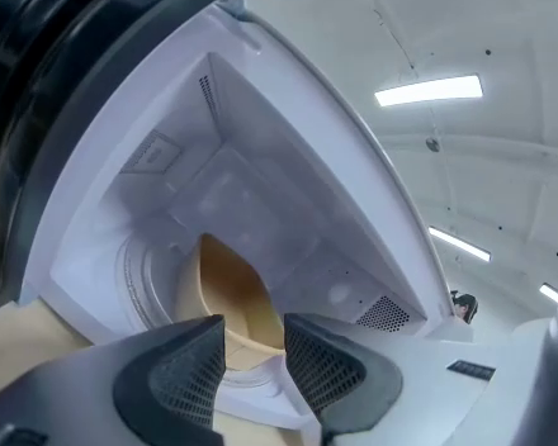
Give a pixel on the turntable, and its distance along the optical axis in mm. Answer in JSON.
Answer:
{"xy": [145, 280], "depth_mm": 147}

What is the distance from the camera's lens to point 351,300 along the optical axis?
24.2 cm

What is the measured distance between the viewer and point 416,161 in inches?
109.48

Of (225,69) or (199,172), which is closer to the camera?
(225,69)

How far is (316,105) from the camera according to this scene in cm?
8.6

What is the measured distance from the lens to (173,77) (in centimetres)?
6.9

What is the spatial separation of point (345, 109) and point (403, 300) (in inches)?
7.96

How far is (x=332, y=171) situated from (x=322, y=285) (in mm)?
245

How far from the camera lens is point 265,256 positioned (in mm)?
375

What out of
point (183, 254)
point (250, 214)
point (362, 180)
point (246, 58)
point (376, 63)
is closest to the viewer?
point (246, 58)

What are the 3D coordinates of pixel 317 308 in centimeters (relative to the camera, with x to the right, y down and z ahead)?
(6.0, 12.8, 27.4)

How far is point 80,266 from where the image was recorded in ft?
0.32

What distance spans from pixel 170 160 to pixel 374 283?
0.32 m

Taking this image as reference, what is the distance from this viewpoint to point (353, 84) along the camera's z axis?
248.9 cm

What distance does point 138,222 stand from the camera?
8.20 inches

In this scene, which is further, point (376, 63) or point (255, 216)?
point (376, 63)

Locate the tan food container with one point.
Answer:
(227, 299)

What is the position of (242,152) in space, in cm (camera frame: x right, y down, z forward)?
(-6.0, -12.0, 30.8)

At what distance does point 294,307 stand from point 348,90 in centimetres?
343.4
